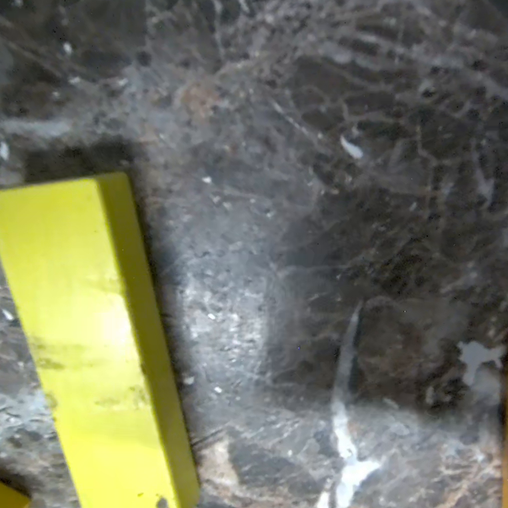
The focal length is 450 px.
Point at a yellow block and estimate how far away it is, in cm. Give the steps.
Location: (68, 235)
Edges: (37, 369), (165, 340)
Apparent size = sqrt((165 - 37)^2 + (369 - 340)^2) = 131 px
Physical size: about 3.1 cm
Depth = focal length * physical size / apparent size = 450 * 3.1 / 131 = 10.6 cm
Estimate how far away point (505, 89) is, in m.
0.095
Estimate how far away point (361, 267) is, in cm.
11.0
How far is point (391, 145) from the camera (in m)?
0.101
